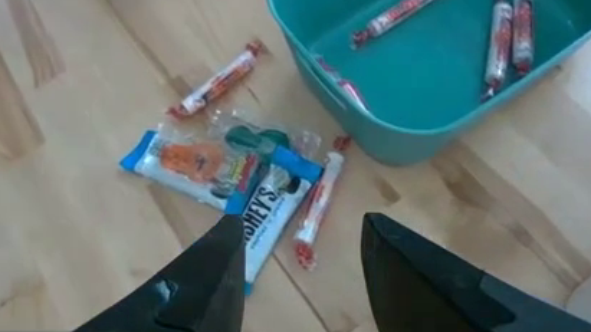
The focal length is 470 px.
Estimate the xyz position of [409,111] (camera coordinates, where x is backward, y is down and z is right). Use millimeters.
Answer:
(-316, -36, 75)

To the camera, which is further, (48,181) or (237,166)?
(48,181)

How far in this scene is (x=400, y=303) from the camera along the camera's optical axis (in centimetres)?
8.6

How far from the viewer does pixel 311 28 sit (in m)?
0.329

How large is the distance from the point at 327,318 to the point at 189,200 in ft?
0.382

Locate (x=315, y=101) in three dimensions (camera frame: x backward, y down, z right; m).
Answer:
(-0.330, -0.045, 0.014)

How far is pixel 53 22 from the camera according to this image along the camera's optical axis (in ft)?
1.255

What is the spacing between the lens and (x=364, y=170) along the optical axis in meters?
0.308

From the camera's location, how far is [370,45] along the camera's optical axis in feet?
1.109

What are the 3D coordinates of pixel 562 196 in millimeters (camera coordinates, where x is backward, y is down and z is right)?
(-291, 18, 161)

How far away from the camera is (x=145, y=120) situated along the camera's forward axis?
0.338 m

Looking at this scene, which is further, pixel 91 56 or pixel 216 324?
pixel 91 56

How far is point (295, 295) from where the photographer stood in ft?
0.926

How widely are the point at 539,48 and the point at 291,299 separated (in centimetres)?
23.6

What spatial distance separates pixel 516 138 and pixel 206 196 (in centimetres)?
20.3

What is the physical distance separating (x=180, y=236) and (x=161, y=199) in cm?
3.0

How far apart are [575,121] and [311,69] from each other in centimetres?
17.6

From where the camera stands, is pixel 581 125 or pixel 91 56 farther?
pixel 91 56

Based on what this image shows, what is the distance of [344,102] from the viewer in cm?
24.9

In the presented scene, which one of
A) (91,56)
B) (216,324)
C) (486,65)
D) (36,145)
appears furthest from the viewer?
(91,56)

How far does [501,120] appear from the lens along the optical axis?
1.027ft

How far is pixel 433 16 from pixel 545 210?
0.154 metres

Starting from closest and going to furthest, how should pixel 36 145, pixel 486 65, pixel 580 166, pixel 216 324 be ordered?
pixel 216 324 → pixel 580 166 → pixel 486 65 → pixel 36 145
